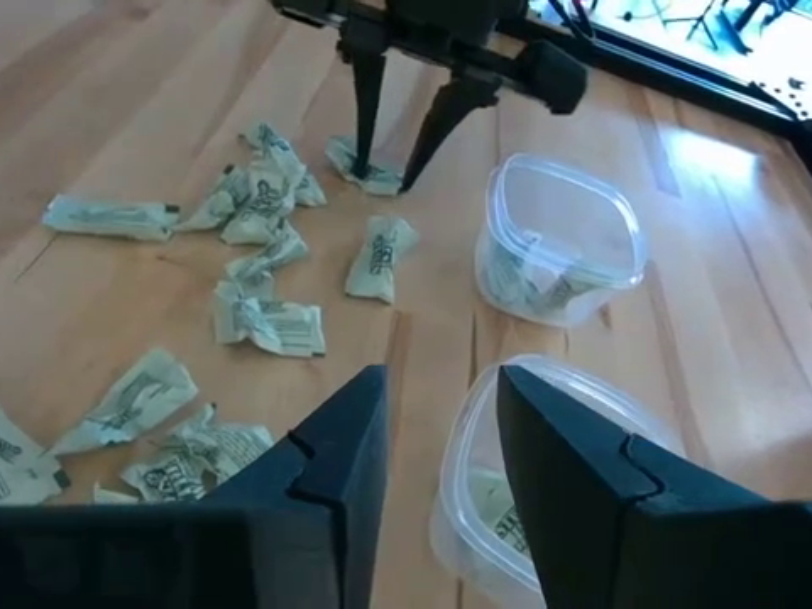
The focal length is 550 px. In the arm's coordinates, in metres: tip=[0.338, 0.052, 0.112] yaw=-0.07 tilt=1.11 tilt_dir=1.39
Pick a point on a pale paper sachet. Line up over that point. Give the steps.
Pale paper sachet: at (389, 234)
Spot straight below the gripper: (353, 579)
Gap right in the picture ~ 0.006 m
Gap up in the picture ~ 0.176 m
Picture right, in the arm's axes = (cos(yaw), sin(yaw)) = (cos(-0.07), sin(-0.07)) = (0.998, -0.070)
Picture up, in the arm's axes = (-sin(yaw), cos(yaw)) = (0.070, 0.998)
Move = gap right * picture right + gap up * picture up = 0.006 * (0.998, -0.070) + 0.176 * (0.070, 0.998) = (0.018, 0.175) m
Goal = tip + move = (0.338, 0.052) + (0.018, 0.175) = (0.356, 0.227) m
Distance to move = sqrt(0.018**2 + 0.175**2) = 0.176 m
Lined up already (within 0.02 m)? 0.176 >= 0.02, so no
